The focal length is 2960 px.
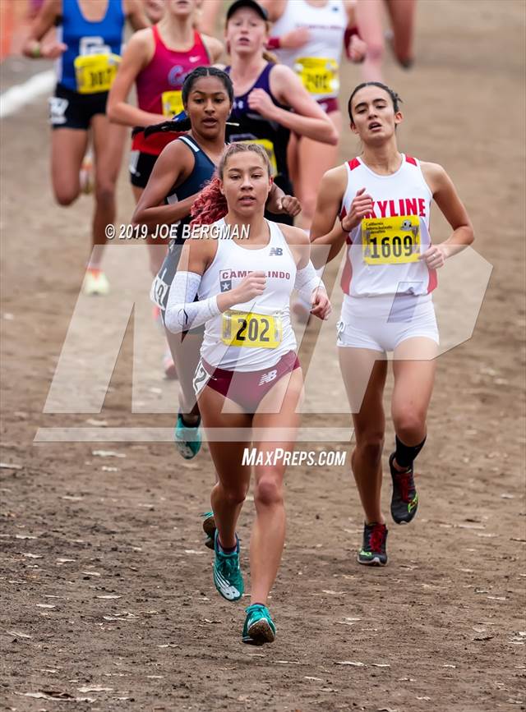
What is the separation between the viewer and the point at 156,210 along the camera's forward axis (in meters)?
14.1

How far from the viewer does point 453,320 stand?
2528 centimetres

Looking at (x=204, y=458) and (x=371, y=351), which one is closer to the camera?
(x=371, y=351)

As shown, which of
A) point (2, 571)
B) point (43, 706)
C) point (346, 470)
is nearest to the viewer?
point (43, 706)

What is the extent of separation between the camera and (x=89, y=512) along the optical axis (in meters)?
15.7

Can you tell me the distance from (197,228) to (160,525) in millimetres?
3444

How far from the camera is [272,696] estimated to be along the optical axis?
1077 cm

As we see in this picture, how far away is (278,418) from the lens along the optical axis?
1197 centimetres

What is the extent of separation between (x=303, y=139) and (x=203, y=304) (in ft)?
33.9

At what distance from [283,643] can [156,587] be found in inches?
58.8

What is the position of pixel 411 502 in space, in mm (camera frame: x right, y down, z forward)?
(722, 716, 14414)

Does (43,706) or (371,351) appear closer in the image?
(43,706)

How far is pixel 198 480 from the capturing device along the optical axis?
17250 mm

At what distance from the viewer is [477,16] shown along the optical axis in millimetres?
74187

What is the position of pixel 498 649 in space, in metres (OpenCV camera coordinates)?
(0.97, 1.21, 12.23)

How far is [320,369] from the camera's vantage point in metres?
22.5

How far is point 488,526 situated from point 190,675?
5144mm

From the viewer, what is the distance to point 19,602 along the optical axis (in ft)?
41.4

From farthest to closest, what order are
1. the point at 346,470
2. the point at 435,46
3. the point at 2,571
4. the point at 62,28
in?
the point at 435,46
the point at 62,28
the point at 346,470
the point at 2,571

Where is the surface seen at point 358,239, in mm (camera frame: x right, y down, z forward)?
(450, -549, 13922)

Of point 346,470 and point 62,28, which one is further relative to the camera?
point 62,28

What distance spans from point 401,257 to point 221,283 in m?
1.96

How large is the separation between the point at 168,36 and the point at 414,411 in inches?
219
